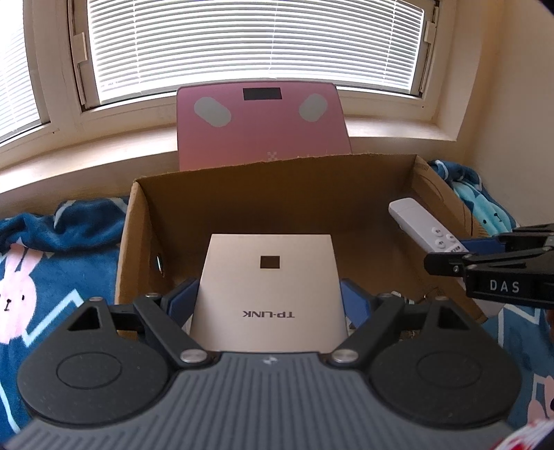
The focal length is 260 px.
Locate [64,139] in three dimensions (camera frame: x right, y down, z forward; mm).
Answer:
(-382, -149, 352)

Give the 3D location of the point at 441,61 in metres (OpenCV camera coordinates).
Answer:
(0.397, -0.364, 0.412)

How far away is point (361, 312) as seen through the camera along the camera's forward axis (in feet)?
0.353

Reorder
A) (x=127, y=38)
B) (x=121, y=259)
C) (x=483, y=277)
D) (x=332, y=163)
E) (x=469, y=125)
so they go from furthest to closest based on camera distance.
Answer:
(x=469, y=125) > (x=127, y=38) > (x=332, y=163) > (x=121, y=259) > (x=483, y=277)

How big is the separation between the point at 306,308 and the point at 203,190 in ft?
0.542

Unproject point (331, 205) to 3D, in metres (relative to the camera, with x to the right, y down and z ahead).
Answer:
(0.077, -0.017, 0.314)

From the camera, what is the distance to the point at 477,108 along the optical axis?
1.345 feet

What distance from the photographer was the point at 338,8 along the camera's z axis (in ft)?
1.108

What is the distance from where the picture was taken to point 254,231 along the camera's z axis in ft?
1.036

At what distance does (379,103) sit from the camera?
1.528ft

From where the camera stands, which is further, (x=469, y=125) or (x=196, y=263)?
(x=469, y=125)

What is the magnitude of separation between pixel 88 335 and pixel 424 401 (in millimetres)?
91

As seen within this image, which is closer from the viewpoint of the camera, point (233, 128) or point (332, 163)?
point (332, 163)

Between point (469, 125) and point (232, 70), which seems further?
point (469, 125)

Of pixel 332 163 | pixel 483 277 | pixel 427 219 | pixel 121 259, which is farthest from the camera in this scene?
pixel 332 163

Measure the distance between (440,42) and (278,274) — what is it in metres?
0.616

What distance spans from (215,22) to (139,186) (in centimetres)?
31.1

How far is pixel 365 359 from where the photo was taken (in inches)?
2.32

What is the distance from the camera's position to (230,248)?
0.551 feet

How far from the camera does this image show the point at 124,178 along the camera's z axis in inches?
13.76

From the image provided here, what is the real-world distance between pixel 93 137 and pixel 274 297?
443mm

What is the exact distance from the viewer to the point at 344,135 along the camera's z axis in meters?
0.386

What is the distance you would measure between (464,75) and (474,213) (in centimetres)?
31.0
